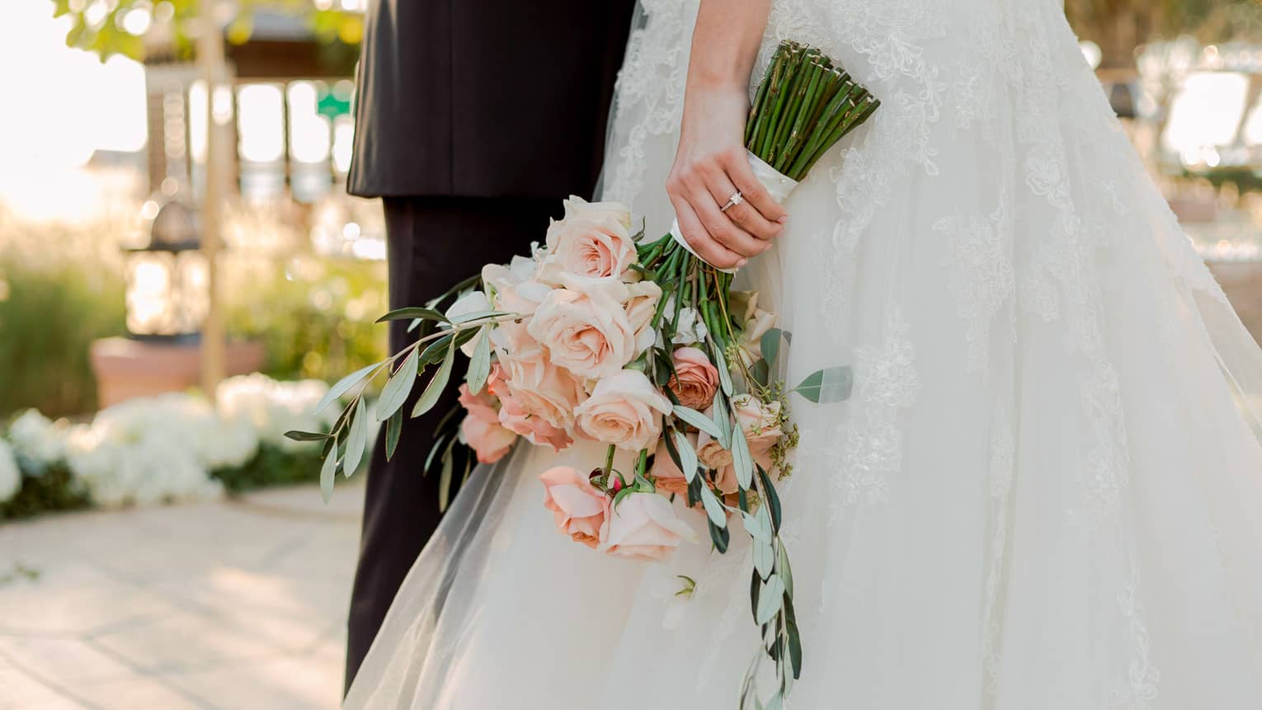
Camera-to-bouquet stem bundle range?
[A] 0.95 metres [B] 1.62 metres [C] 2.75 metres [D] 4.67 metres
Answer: B
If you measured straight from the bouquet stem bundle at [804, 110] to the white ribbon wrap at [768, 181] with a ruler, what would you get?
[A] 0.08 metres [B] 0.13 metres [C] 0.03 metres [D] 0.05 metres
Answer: A
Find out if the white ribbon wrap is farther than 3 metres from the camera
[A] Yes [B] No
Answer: B
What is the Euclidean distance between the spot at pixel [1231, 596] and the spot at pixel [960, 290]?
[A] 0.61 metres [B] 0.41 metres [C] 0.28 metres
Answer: B
